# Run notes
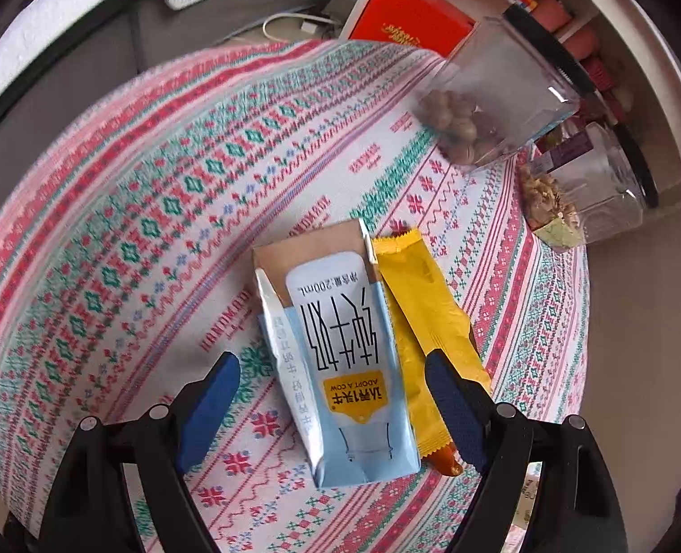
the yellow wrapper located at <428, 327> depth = 5.7 inches.
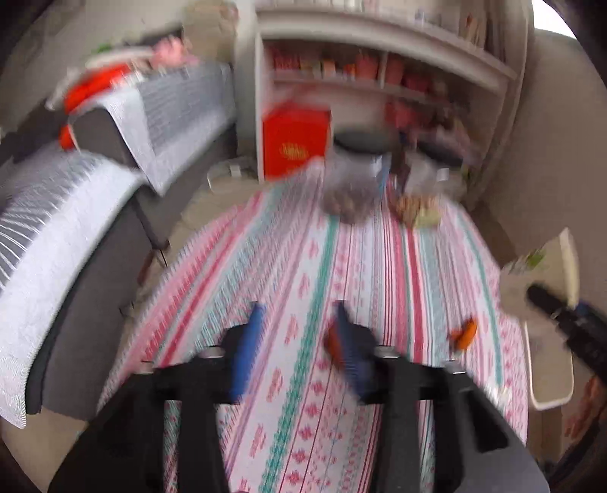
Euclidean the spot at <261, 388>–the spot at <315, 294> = 5.7 inches.
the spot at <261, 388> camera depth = 8.9 inches.
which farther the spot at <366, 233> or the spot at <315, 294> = The spot at <366, 233>.
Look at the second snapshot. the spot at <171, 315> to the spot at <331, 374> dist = 8.7 inches.
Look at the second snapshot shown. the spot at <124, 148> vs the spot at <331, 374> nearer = The spot at <331, 374>.
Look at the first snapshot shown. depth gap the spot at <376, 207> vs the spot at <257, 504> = 2.7 inches.
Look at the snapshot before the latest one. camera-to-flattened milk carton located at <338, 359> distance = 4.3 inches.
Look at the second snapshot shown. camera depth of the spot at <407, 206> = 15.9 inches.
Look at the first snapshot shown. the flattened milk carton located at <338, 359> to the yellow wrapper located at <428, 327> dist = 2.4 inches.
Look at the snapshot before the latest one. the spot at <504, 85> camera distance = 5.5 inches.
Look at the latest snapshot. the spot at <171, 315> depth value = 10.8 inches.
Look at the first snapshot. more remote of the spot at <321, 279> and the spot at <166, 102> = The spot at <166, 102>.
